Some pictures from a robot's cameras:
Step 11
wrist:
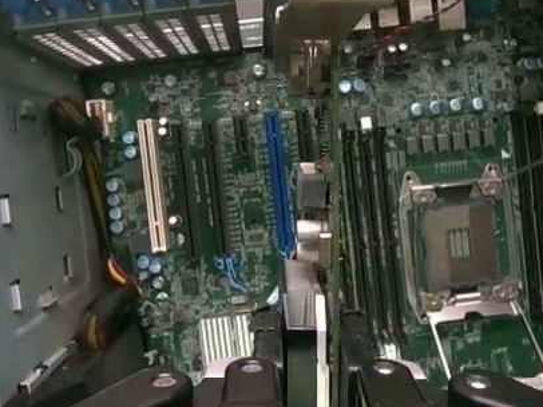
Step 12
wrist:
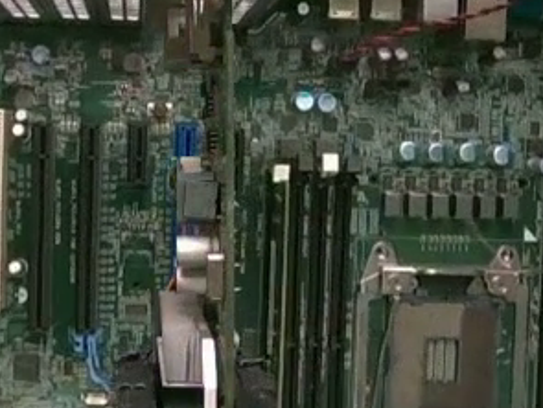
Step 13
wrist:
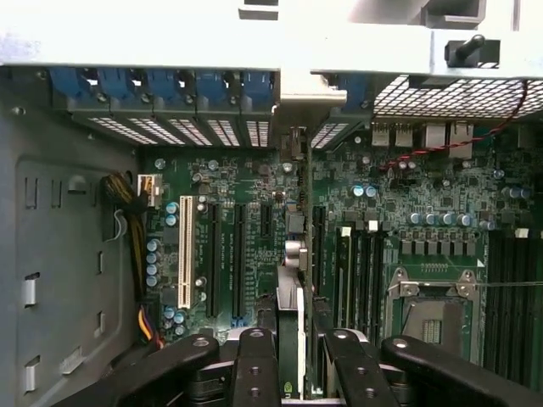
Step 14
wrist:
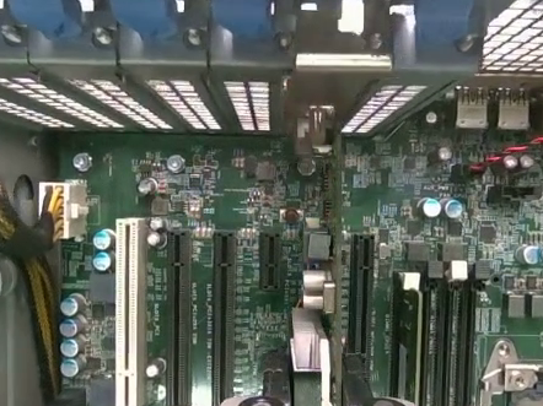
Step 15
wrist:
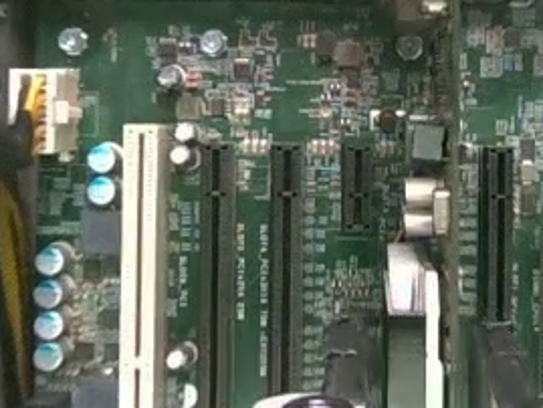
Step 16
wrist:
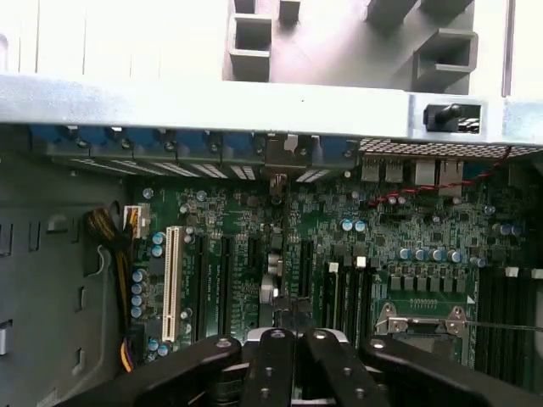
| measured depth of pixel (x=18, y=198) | 148 mm |
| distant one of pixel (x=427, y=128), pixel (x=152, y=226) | Pixel (x=152, y=226) |
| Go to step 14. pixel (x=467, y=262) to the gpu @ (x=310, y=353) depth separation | 78 mm |
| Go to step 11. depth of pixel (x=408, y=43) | 343 mm |
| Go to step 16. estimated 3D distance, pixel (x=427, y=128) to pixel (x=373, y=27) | 207 mm |
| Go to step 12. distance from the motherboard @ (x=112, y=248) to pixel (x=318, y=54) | 123 mm |
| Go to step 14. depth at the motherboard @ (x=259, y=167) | 217 mm |
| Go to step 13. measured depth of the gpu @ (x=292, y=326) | 132 mm |
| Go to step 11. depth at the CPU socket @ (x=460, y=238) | 354 mm |
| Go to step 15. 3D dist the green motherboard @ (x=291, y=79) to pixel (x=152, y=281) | 70 mm |
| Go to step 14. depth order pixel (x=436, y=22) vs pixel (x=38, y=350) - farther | Pixel (x=38, y=350) |
